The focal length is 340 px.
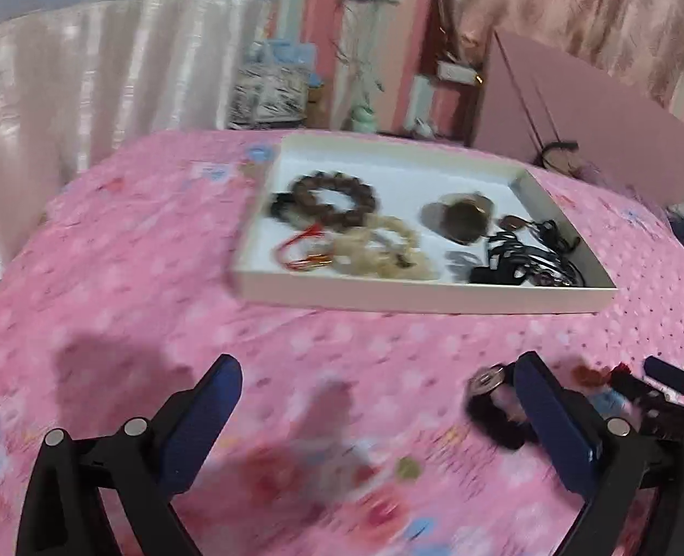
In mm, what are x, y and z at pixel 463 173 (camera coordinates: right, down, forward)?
(160, -139, 411)

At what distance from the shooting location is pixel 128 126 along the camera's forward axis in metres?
0.457

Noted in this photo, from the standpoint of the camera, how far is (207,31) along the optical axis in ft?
1.624

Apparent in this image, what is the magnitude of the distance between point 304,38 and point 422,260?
112.2 centimetres

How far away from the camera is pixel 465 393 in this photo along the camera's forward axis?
0.197m

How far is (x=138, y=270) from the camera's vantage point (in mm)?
237

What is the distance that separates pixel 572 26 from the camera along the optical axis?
80.5 cm

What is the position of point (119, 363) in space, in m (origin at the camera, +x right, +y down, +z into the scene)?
(-0.150, 0.057, 0.183)

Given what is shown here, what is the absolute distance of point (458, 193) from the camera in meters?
0.383

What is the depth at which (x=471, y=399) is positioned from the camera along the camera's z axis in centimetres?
19.1

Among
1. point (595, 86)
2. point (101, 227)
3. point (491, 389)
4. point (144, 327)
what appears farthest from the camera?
point (595, 86)

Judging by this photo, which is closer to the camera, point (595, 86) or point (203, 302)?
point (203, 302)

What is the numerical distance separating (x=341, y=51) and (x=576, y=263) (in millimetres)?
1108

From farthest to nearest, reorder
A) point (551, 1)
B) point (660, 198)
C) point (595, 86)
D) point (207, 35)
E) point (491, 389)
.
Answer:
point (660, 198)
point (595, 86)
point (551, 1)
point (207, 35)
point (491, 389)

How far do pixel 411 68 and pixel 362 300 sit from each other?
3.786ft

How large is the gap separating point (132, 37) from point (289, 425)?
57.4 centimetres

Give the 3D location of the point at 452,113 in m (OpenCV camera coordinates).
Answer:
(0.425, -0.647, 1.161)

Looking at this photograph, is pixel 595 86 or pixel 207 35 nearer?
pixel 207 35

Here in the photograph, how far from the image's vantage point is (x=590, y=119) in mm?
995

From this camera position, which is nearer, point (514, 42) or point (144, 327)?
point (144, 327)

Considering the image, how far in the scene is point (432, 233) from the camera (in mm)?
319

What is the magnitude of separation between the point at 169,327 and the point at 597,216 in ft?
1.764

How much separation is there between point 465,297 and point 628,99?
5.220 feet
